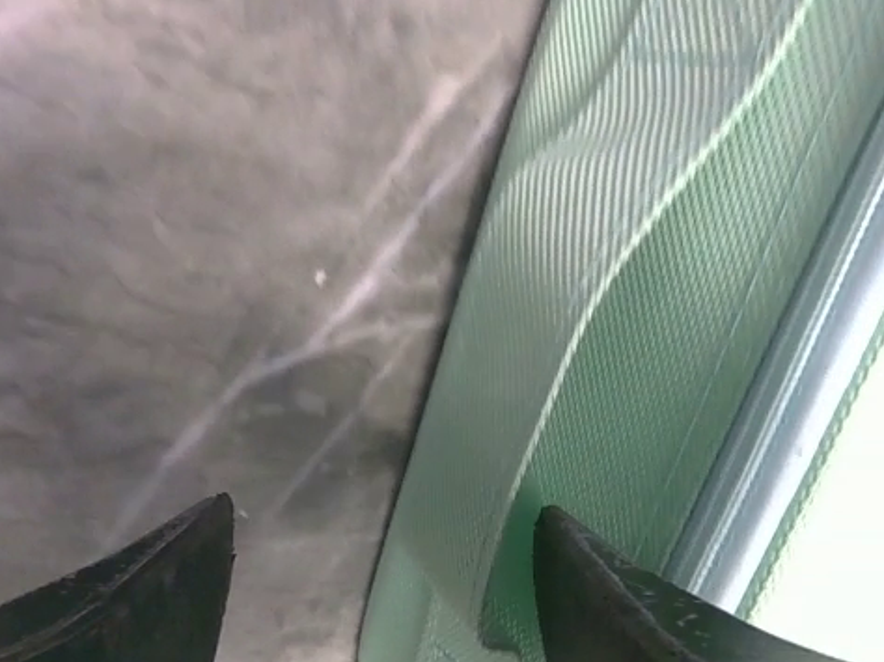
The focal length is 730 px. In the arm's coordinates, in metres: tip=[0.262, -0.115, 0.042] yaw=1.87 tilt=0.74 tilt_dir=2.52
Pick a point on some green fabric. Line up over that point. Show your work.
Green fabric: at (694, 116)
Where the gripper would land: (304, 452)
Error right in the image ≈ 0.046 m
Error up in the image ≈ 0.076 m
Image right, in the arm's axes = (cos(yaw), sin(yaw)) = (cos(1.87), sin(1.87)) = (-0.295, 0.956)
Image up, in the arm's axes = (-sin(yaw), cos(yaw)) = (-0.956, -0.295)
Move = error right · image right + error up · image up = 0.046 · (-0.295, 0.956) + 0.076 · (-0.956, -0.295) = (-0.086, 0.022) m
Goal = tip + move = (0.262, -0.115) + (-0.086, 0.022) = (0.176, -0.093) m
Length of the move = √((-0.086)² + 0.022²) = 0.089 m
Lined up before moving (within 0.02 m)? 0.089 ≥ 0.02, so no
